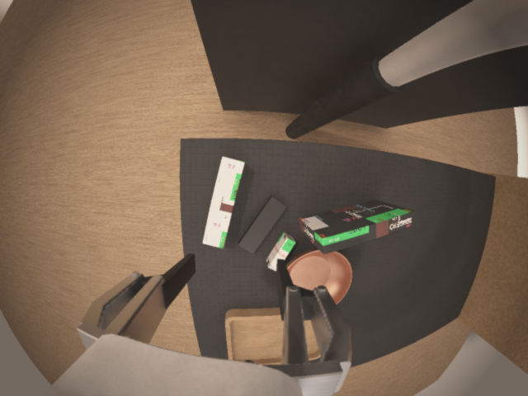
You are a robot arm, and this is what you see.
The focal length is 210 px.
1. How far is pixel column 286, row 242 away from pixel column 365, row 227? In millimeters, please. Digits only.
124
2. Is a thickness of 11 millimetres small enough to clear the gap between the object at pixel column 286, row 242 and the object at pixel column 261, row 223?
Yes.
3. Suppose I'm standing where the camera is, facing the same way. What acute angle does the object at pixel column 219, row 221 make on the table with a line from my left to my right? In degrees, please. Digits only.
75
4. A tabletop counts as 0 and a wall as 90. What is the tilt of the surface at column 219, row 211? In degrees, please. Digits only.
0
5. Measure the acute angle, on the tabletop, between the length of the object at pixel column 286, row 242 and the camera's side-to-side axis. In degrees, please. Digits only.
59
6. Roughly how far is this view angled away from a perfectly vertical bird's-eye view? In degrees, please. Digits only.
11
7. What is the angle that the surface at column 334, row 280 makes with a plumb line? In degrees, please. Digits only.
52
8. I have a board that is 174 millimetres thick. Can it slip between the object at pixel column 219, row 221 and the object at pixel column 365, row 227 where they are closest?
No.
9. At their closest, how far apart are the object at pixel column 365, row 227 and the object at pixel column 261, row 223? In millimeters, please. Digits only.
31
